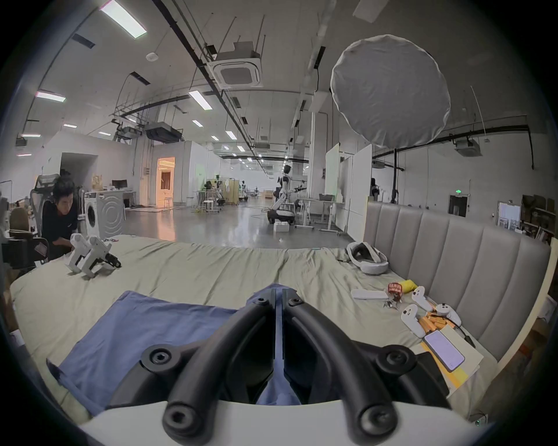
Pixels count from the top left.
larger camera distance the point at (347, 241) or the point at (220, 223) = point at (220, 223)
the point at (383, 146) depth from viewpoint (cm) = 97
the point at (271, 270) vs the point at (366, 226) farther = point at (366, 226)
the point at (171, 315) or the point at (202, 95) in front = point at (171, 315)
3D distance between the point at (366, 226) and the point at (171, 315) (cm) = 114
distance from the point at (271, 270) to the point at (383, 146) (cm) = 115
